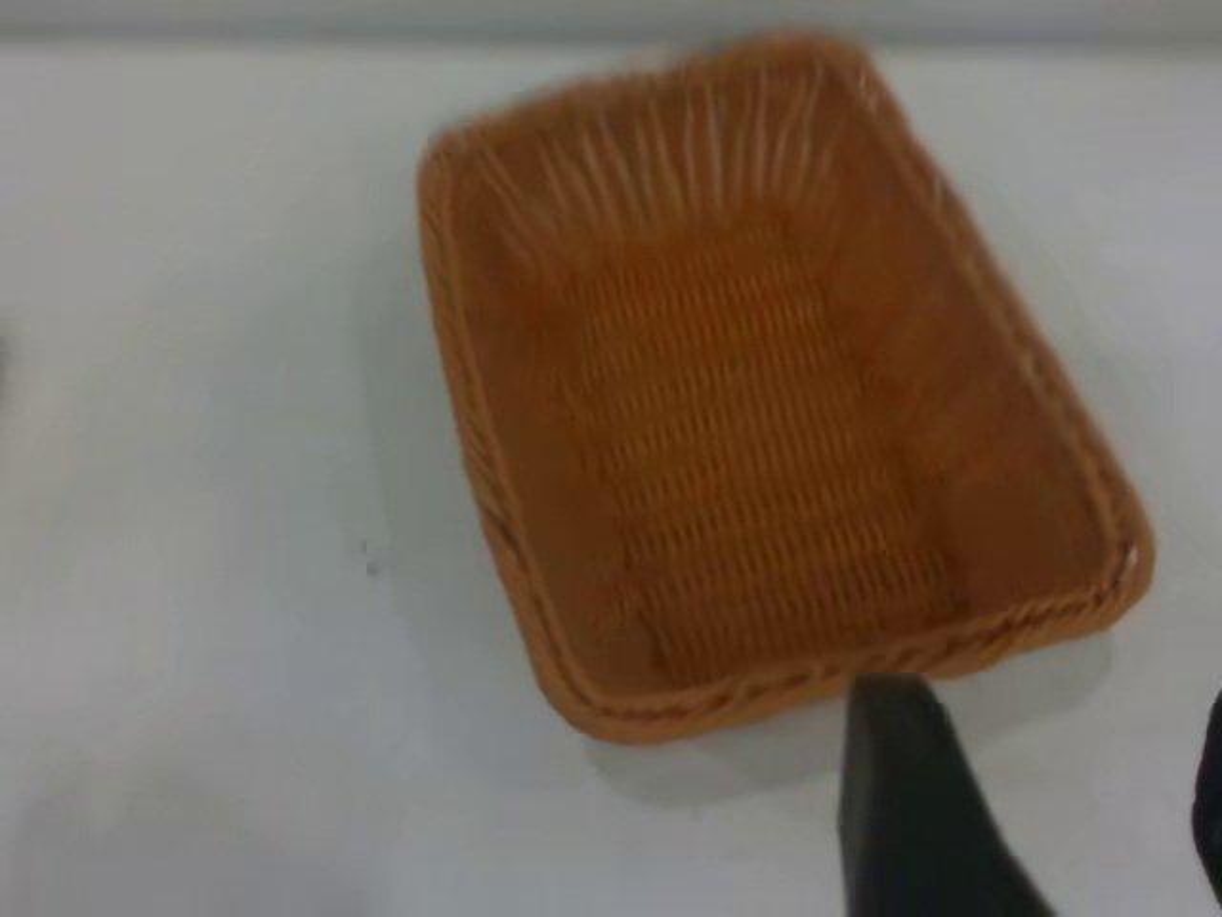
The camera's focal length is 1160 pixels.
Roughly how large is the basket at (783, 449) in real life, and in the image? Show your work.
Real span ≈ 20.4 cm
Edge pixels: (470, 476), (1016, 301)
Span in pixels = √((1016 − 470)² + (476 − 301)²) = 573 px
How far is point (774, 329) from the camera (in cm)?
51.7
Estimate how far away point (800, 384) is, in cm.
49.9
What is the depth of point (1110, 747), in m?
0.415
